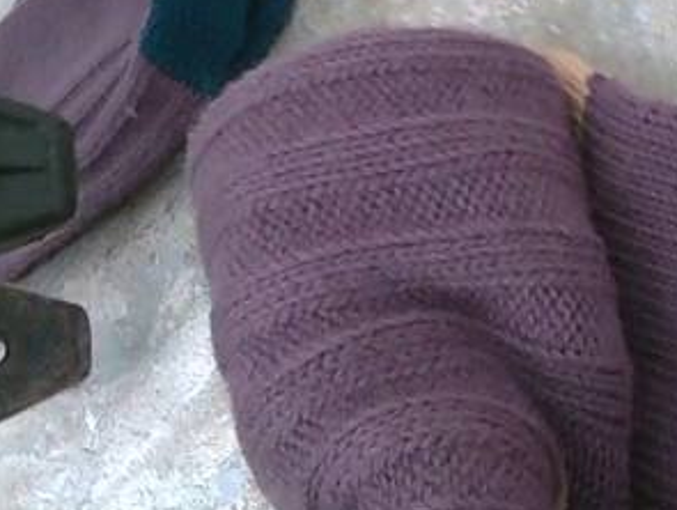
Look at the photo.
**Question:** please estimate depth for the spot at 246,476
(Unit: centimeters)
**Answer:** Depth: 16.5 centimeters.

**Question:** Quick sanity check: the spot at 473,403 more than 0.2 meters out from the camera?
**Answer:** no

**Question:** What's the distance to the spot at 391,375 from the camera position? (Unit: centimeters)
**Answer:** Roughly 8.5 centimeters.

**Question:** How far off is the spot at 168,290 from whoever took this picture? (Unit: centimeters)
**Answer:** Close to 19.7 centimeters.

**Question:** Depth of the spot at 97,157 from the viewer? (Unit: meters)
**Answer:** Depth: 0.209 meters.

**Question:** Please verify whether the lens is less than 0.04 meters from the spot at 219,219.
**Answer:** no

